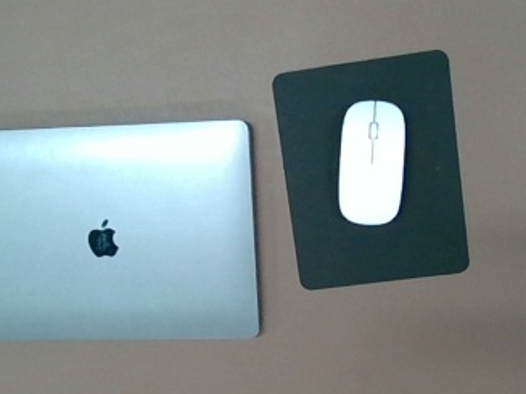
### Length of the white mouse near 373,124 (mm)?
Approximately 114 millimetres.

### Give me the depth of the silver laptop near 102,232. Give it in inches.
Approximately 24.0 inches.

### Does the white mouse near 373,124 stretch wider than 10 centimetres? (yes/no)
No.

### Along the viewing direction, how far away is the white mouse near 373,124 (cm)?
Approximately 56.5 centimetres.

